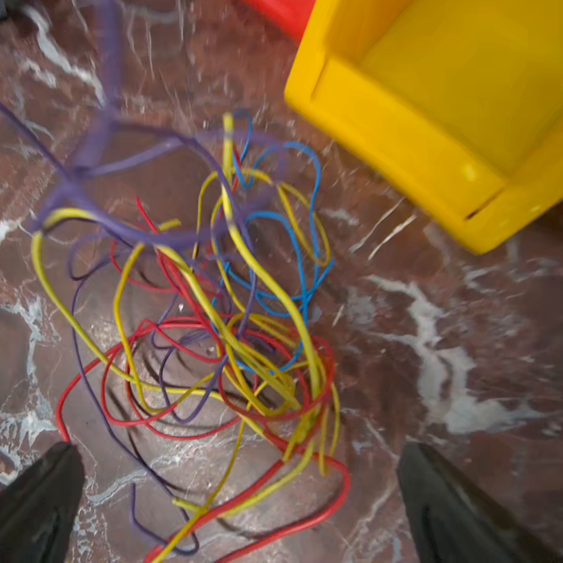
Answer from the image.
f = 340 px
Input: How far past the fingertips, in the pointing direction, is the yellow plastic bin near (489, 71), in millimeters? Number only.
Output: 148
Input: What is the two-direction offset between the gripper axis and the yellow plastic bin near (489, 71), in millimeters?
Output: right 134; up 91
